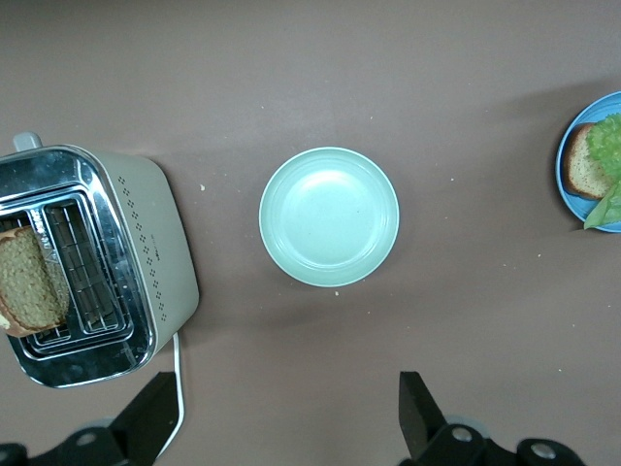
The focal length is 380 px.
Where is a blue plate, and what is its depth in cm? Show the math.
Pixel: (328, 211)
Opposite edges: (259, 216), (398, 216)
Size in the image = 398 - 259 = 139 px
Real size ≈ 19.7 cm
Distance = focal length * real size / size in the image = 380 * 19.7 / 139 = 53.9 cm
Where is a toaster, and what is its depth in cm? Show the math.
Pixel: (100, 209)
Opposite edges: (91, 150), (108, 379)
Size in the image = sqrt((108 - 91)^2 + (379 - 150)^2) = 230 px
Real size ≈ 23.8 cm
Distance = focal length * real size / size in the image = 380 * 23.8 / 230 = 39.3 cm
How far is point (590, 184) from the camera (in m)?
0.527
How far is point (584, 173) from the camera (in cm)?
52.5
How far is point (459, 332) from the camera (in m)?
0.582
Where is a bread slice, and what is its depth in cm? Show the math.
Pixel: (585, 180)
Opposite edges: (571, 132), (593, 199)
Size in the image = sqrt((593 - 571)^2 + (199 - 132)^2) = 71 px
Real size ≈ 10.2 cm
Distance = focal length * real size / size in the image = 380 * 10.2 / 71 = 54.6 cm
